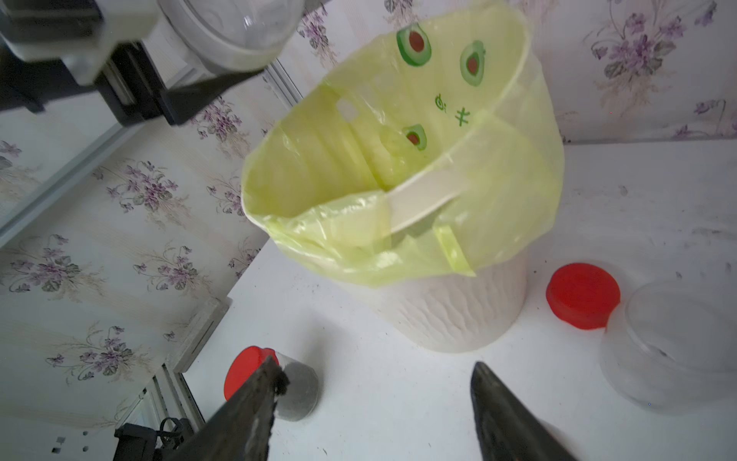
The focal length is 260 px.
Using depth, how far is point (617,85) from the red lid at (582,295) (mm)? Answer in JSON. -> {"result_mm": 346}
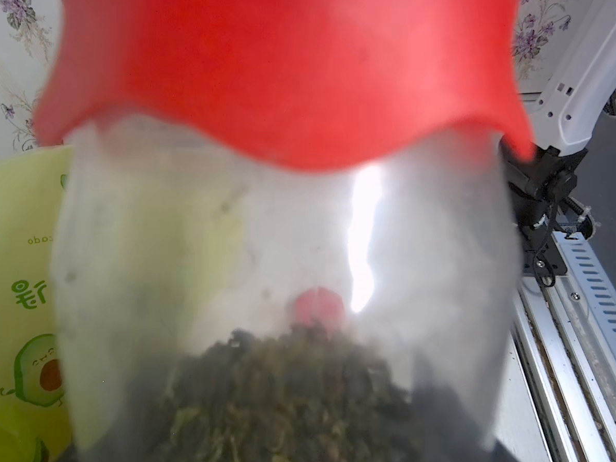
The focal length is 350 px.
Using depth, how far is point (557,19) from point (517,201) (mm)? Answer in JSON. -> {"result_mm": 402}
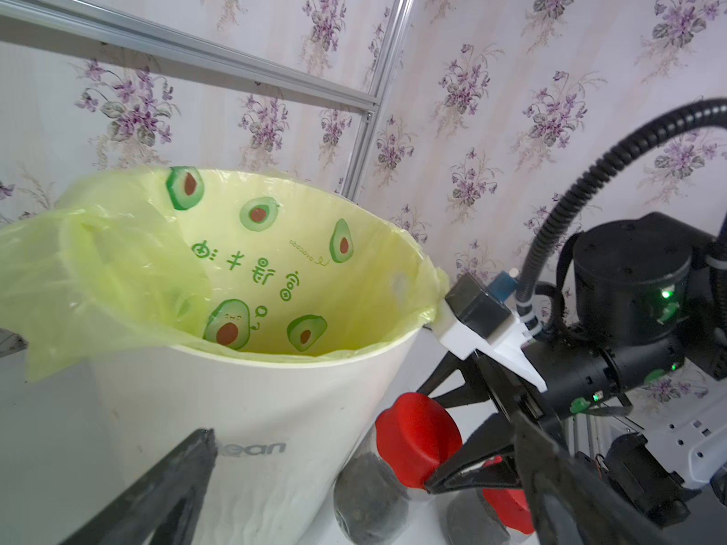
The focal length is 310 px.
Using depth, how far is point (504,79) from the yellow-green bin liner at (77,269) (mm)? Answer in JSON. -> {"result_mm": 801}
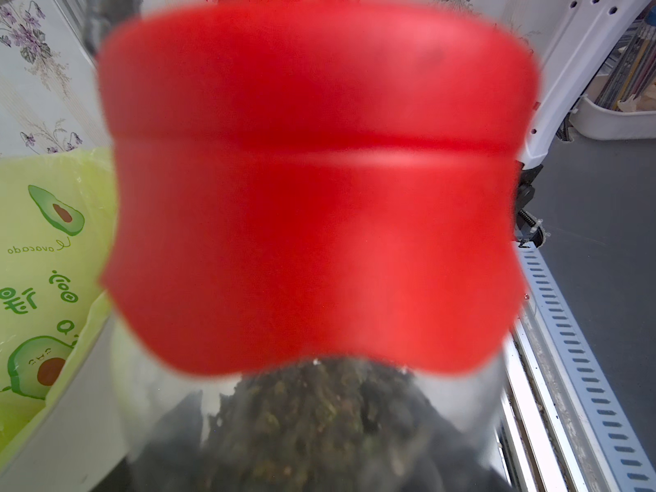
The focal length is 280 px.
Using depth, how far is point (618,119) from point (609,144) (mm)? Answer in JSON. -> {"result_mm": 47}
